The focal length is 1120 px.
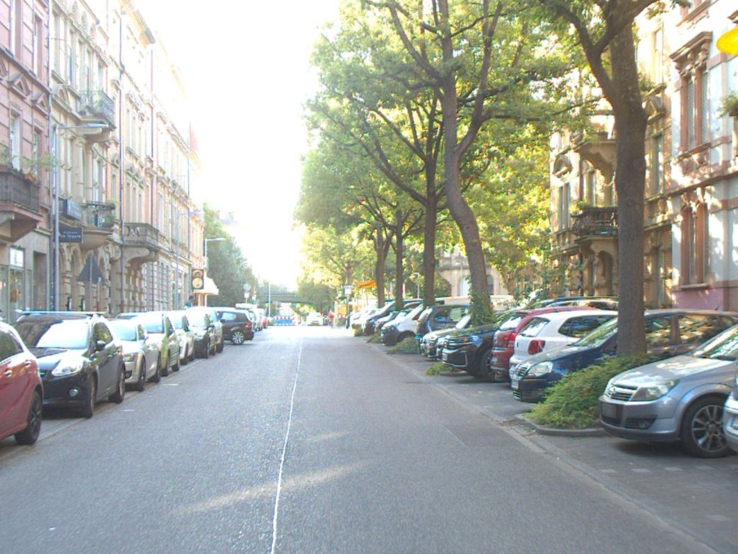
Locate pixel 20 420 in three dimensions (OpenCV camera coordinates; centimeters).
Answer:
(-397, 155, 1277)

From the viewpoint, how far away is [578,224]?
41.8 m

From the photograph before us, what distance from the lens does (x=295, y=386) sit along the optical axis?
2261 cm

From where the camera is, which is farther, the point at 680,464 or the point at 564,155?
the point at 564,155

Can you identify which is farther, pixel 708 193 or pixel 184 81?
pixel 184 81

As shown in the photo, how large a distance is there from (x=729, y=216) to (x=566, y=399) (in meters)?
17.4

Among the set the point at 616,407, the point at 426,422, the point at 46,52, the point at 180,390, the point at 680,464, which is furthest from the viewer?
the point at 46,52

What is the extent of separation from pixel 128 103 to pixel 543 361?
40452mm

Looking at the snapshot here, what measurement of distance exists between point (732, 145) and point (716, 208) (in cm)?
168

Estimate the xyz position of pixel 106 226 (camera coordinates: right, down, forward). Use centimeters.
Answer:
(-1033, -189, 4432)

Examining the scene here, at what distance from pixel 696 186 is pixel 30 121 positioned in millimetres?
20483

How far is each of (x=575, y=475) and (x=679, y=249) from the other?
79.2 ft

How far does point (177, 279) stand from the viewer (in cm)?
7402

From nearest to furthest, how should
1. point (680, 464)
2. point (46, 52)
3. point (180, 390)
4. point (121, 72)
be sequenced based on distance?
point (680, 464) → point (180, 390) → point (46, 52) → point (121, 72)

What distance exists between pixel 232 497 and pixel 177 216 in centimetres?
6601

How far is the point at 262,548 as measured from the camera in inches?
287

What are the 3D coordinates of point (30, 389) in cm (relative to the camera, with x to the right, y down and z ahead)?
(-395, 125, 1310)

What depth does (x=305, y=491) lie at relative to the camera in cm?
970

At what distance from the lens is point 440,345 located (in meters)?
29.3

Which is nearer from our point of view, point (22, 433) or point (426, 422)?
point (22, 433)

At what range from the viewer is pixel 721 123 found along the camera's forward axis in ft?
98.9

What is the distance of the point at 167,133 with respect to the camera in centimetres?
6998

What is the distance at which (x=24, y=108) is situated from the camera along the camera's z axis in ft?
115
